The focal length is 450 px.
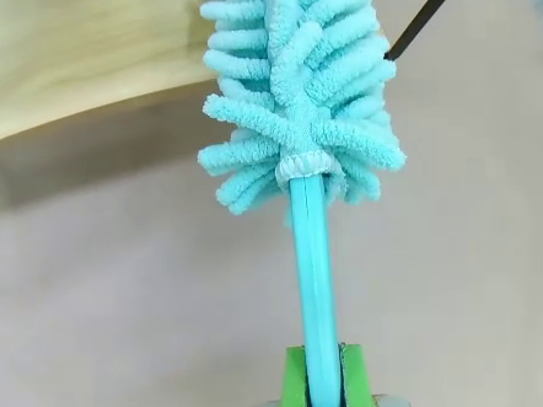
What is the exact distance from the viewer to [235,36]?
122 millimetres

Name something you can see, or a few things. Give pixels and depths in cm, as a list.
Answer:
- board (33, 58): 23.3 cm

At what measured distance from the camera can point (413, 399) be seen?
38.4 cm

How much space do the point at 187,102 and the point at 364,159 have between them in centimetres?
32.5

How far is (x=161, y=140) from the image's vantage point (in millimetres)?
402

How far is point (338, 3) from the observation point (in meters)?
0.11

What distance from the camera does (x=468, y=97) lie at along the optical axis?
0.48 m

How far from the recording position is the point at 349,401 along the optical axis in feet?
0.36

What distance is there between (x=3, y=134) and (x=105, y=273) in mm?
176

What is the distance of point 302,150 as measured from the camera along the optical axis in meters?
0.11

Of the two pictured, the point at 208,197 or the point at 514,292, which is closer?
the point at 208,197

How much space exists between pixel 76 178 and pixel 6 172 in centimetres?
7.3

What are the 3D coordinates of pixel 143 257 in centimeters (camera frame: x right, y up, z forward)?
(-11.2, -4.5, 37.4)

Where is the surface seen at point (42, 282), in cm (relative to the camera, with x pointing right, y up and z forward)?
(-20.2, -6.5, 35.3)

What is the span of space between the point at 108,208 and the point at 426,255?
1.000 feet

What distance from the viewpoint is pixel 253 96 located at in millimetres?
119

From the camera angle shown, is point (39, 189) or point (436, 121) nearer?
point (39, 189)

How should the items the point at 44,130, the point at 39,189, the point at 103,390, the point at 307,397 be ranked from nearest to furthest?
the point at 307,397, the point at 44,130, the point at 103,390, the point at 39,189
